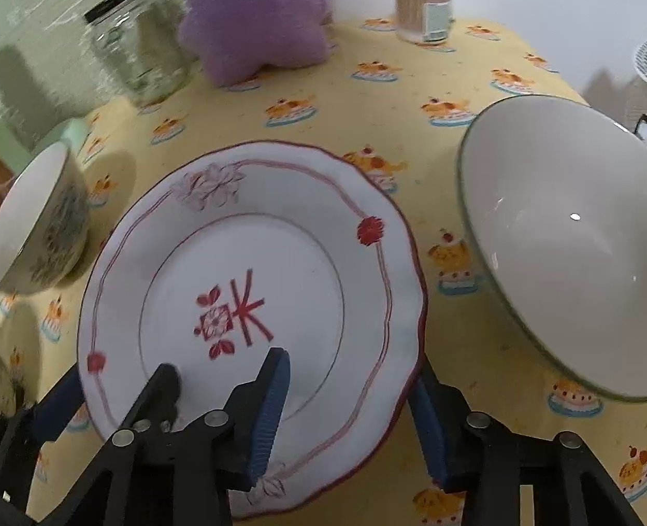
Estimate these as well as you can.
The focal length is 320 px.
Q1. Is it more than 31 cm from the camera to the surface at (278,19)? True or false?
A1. False

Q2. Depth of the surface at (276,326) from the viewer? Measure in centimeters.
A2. 14.2 cm

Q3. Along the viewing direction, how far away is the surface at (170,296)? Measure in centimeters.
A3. 15.9 cm

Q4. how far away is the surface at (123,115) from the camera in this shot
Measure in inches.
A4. 11.3 in

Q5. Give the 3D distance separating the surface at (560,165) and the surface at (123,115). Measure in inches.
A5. 15.8 in

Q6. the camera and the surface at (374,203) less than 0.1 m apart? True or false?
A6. False

